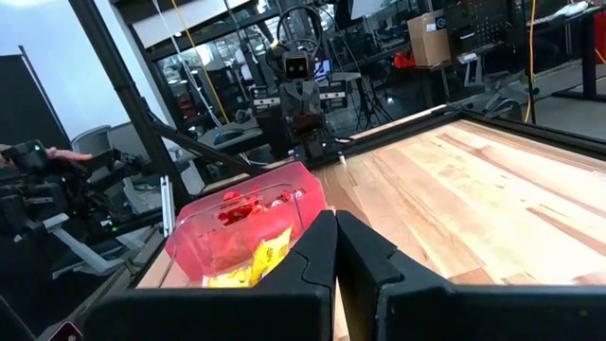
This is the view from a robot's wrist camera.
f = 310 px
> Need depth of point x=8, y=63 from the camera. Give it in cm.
about 199.4 cm
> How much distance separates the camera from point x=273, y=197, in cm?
about 63.4 cm
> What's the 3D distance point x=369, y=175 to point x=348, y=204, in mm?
about 111 mm
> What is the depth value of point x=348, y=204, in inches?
about 21.3 in
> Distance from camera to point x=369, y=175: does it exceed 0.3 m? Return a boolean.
true
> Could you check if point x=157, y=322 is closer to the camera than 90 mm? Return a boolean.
true
